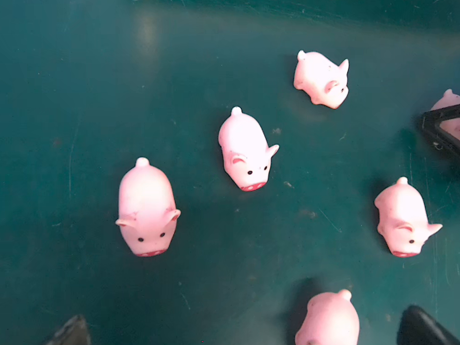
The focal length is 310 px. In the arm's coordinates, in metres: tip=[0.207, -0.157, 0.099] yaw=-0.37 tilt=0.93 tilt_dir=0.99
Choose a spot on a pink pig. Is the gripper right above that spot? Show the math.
Pink pig: pixel (330, 340)
Spot straight below the gripper: (193, 315)
Error right in the image ≈ 0.070 m
Error up in the image ≈ -0.012 m
Image right, in the arm's axes = (cos(yaw), sin(yaw)) = (cos(-0.37), sin(-0.37)) = (0.932, -0.362)
Image up, in the arm's axes = (-sin(yaw), cos(yaw)) = (0.362, 0.932)
Move = error right × image right + error up × image up = 0.070 × (0.932, -0.362) + (-0.012) × (0.362, 0.932) = (0.061, -0.037) m
New position = tip + move = (0.207, -0.157) + (0.061, -0.037) = (0.268, -0.194) m
Distance to move = √(0.061² + (-0.037)²) = 0.071 m
Lined up (within 0.02 m)? 0.071 ≥ 0.02, so no
